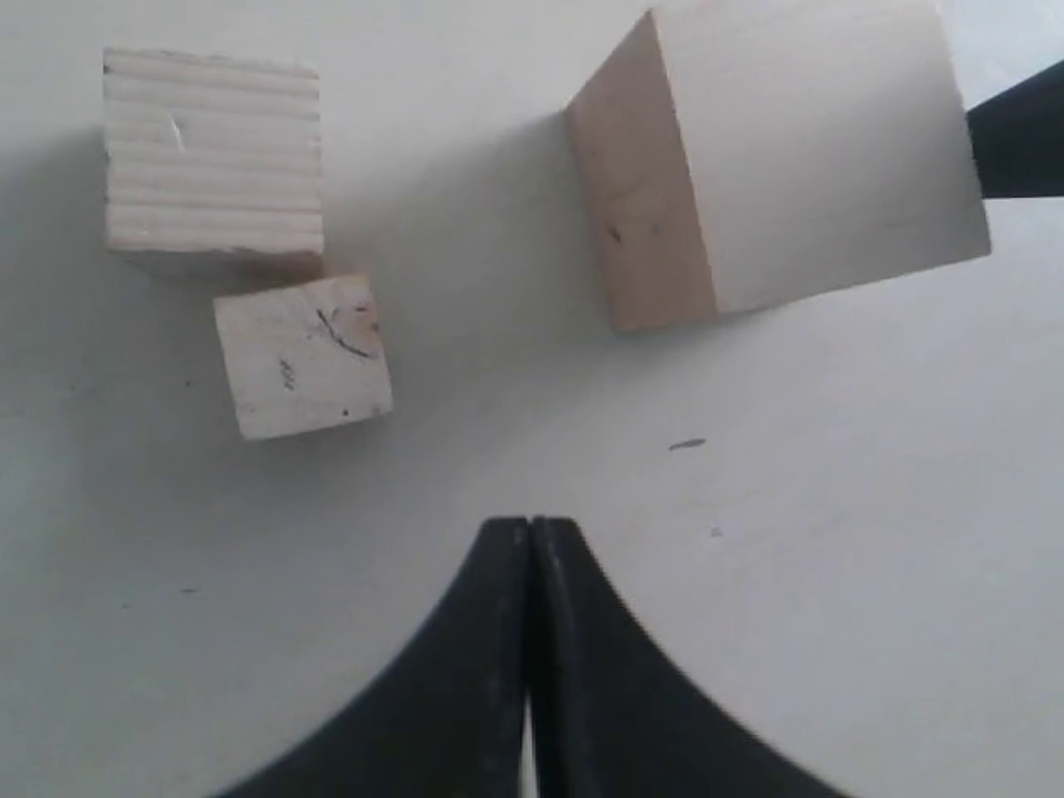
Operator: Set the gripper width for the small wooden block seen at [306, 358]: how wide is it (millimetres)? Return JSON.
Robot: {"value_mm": 40}
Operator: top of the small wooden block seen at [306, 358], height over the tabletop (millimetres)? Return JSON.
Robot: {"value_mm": 39}
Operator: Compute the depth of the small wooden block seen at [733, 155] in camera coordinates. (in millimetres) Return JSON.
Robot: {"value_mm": 179}
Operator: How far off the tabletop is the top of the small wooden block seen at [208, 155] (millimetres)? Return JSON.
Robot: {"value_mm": 49}
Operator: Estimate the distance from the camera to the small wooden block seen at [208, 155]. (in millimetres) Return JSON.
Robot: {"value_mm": 202}
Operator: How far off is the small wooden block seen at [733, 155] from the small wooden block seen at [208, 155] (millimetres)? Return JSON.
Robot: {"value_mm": 125}
